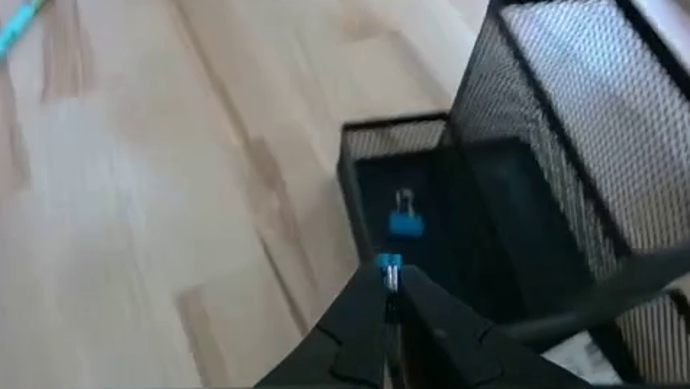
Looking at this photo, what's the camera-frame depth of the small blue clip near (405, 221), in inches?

8.8

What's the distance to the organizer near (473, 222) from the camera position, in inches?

8.4

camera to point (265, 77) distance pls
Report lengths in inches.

10.6

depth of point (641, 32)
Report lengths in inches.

6.5

